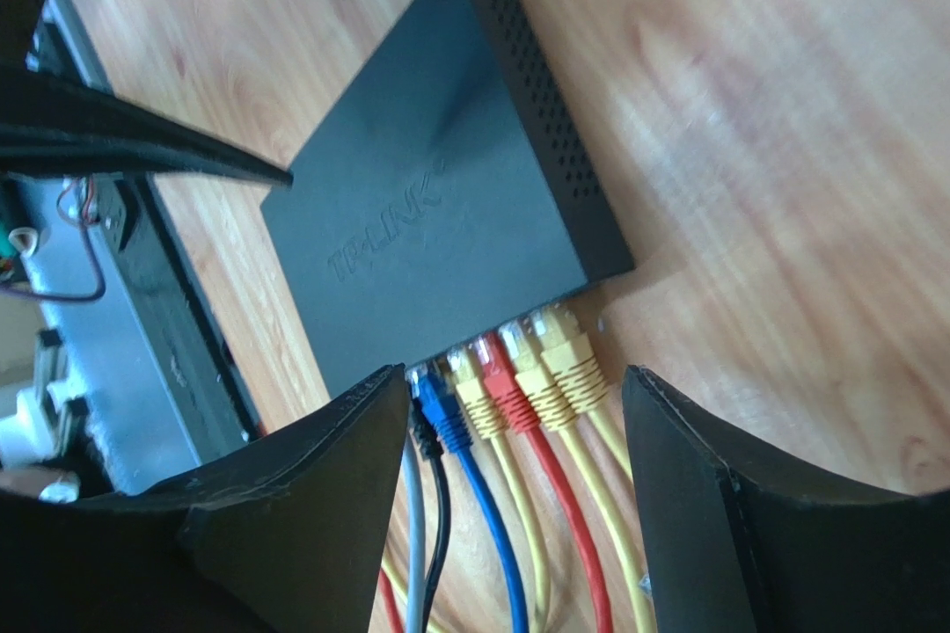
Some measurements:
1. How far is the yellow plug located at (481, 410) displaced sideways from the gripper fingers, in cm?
Just about 1.1 centimetres left.
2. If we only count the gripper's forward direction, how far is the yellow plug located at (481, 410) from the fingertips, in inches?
It's 0.8 inches.
